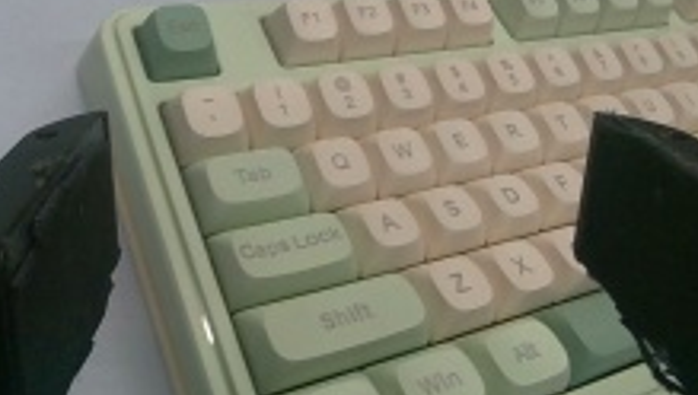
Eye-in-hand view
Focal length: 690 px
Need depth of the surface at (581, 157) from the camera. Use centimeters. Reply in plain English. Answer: The distance from the camera to the surface at (581, 157) is 21.0 cm.
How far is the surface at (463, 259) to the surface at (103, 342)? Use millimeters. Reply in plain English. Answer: The actual distance between the surface at (463, 259) and the surface at (103, 342) is close to 87 mm.
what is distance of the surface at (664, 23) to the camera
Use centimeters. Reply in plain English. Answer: Along the camera's viewing axis, the surface at (664, 23) is 26.4 cm out.
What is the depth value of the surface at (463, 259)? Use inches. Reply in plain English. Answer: The distance between the lens and the surface at (463, 259) is 6.7 in.
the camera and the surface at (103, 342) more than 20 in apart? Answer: no
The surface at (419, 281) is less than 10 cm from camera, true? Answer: no
